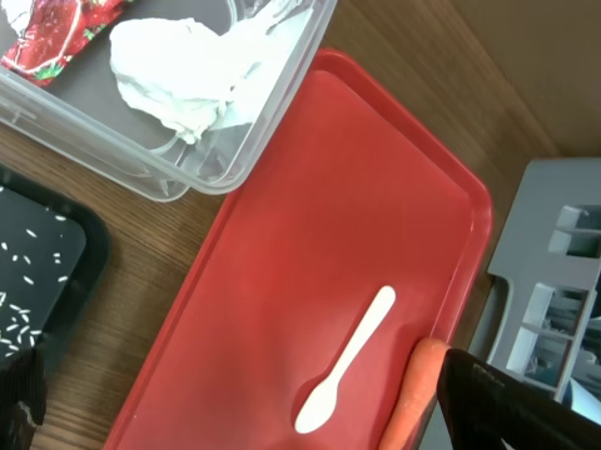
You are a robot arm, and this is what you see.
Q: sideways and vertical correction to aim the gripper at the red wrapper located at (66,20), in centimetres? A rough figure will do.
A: 11 cm left, 8 cm up
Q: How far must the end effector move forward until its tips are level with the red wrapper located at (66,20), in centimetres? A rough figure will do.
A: 20 cm
